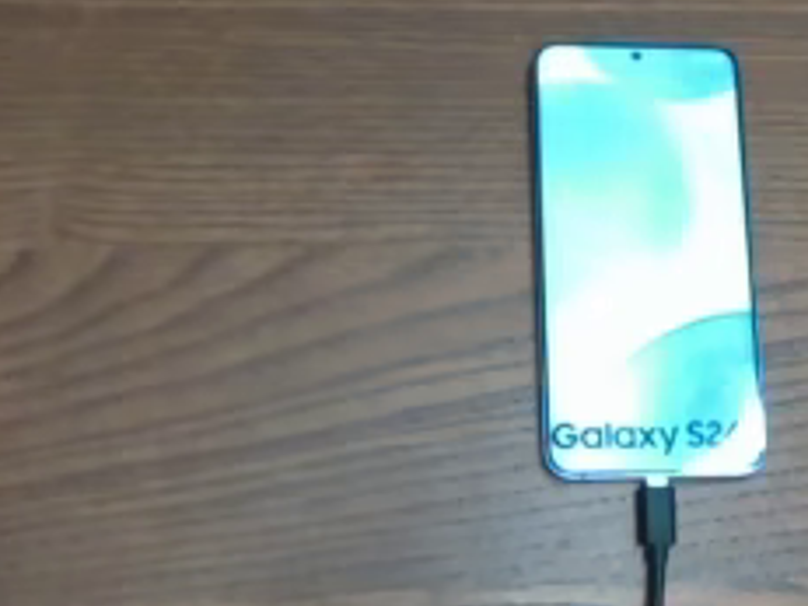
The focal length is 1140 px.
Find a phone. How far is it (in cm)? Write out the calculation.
Pixel: (652, 369)
Edge pixels: (641, 47), (655, 478)
Size in the image = sqrt((655 - 641)^2 + (478 - 47)^2) = 431 px
True size ≈ 15.7 cm
Distance = focal length * true size / size in the image = 1140 * 15.7 / 431 = 41.5 cm
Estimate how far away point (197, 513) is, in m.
0.368
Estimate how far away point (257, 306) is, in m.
0.384
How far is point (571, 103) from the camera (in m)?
0.403
